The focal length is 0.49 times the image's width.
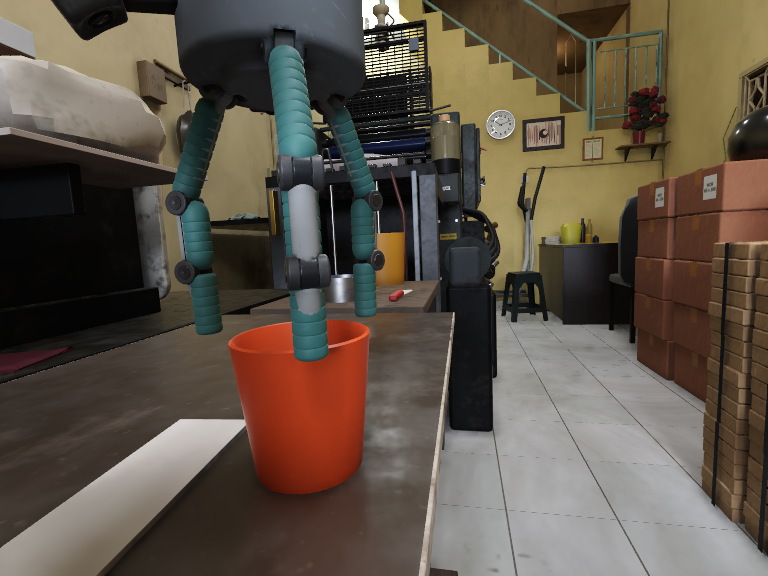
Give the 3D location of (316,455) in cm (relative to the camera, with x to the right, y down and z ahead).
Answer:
(-3.7, 9.1, 21.1)

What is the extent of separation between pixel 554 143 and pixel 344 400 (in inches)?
191.09

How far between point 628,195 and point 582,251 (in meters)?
1.50

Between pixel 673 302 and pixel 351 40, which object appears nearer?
pixel 351 40

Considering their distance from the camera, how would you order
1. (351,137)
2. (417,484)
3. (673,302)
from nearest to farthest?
(417,484) → (351,137) → (673,302)

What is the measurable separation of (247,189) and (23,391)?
285.1 cm

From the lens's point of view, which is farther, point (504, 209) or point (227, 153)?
point (504, 209)

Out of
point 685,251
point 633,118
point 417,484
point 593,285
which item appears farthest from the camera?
point 633,118

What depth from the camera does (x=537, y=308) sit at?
3663mm

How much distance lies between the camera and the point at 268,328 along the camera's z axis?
26.4 centimetres

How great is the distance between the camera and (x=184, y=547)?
179mm

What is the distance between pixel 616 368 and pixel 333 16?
2.60m

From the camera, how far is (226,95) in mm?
224

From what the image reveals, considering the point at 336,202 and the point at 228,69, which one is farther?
the point at 336,202

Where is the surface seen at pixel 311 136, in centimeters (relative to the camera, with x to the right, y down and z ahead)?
(-3.0, -6.3, 16.1)

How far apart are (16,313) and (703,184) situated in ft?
7.68

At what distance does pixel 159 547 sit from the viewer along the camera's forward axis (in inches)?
7.08

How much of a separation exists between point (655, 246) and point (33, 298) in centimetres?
256.5

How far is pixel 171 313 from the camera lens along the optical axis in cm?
89.2

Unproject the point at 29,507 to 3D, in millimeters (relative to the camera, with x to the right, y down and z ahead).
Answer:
(-196, 122, 213)

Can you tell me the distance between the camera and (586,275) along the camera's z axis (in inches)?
133.33

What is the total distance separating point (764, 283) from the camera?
3.009ft

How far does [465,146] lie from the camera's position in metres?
2.05
